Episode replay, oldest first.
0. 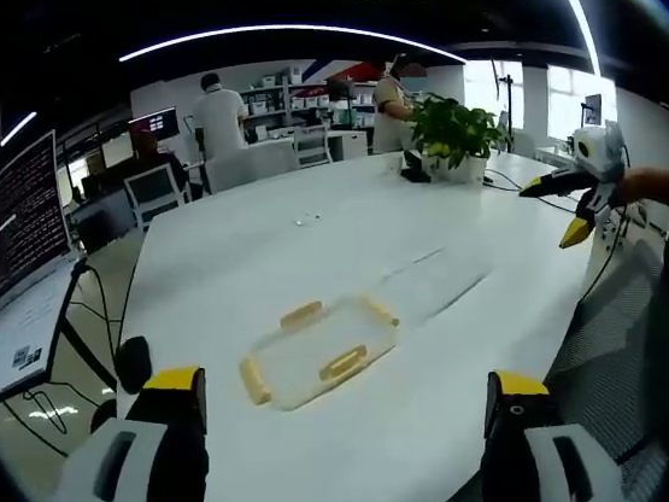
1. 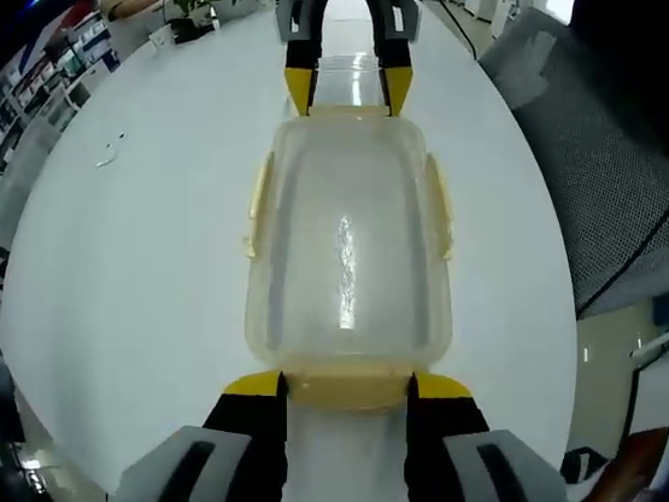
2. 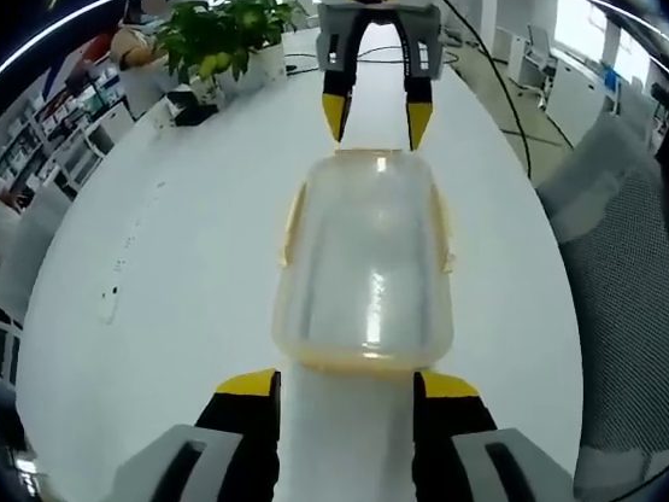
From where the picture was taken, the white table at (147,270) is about 273 mm away.
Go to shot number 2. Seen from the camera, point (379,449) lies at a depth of 149 mm.
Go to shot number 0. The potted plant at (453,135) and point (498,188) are 258 mm apart.
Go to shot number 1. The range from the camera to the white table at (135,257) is 192 mm.
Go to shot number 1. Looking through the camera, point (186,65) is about 348 mm away.
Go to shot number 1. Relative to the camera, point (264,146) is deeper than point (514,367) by 84 mm.
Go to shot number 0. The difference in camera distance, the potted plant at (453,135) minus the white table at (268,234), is 143 mm.
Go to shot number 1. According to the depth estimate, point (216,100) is 269 mm from the camera.
